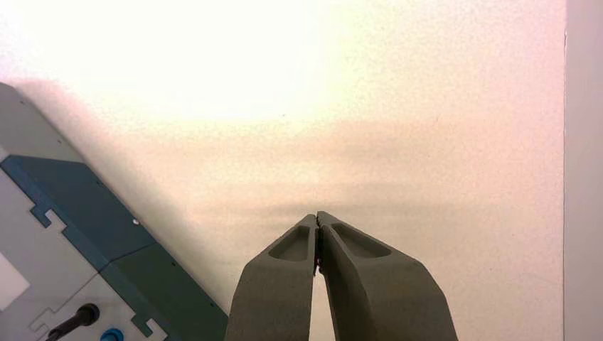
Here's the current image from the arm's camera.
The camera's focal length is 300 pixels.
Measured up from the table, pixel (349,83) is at 0.0 cm.
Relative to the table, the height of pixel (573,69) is 0.0 cm.
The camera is 28.7 cm above the table.
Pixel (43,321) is 8.5 cm above the table.
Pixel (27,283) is 8.5 cm above the table.
